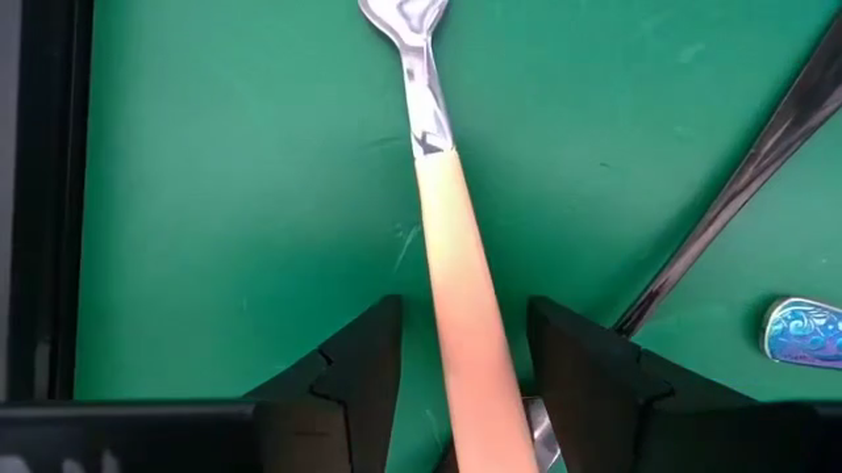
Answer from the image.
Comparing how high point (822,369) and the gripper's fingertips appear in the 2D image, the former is lower.
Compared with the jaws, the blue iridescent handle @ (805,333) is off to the right.
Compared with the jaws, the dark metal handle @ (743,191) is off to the right.
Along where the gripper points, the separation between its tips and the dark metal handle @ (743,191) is 0.7 centimeters.
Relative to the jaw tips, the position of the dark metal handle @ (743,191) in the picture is higher.
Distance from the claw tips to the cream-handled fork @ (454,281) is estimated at 1.7 centimeters.
